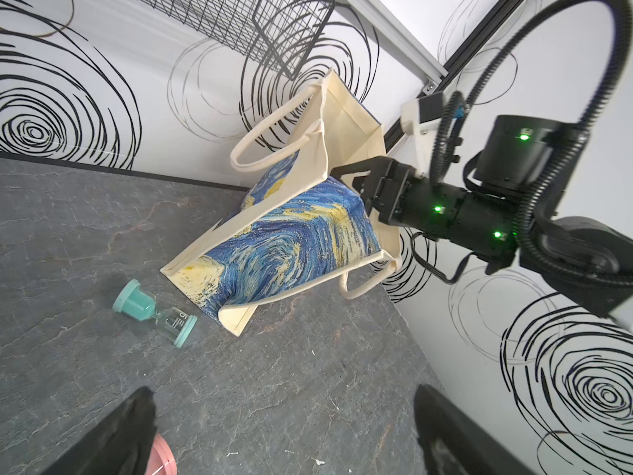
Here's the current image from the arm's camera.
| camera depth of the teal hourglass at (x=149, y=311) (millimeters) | 347 |
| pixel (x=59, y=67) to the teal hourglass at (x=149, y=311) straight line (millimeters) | 357 |
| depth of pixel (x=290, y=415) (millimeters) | 414 |
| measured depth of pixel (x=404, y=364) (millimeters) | 656 |
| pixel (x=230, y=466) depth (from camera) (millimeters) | 328 |
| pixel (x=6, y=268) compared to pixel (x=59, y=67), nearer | pixel (x=6, y=268) |
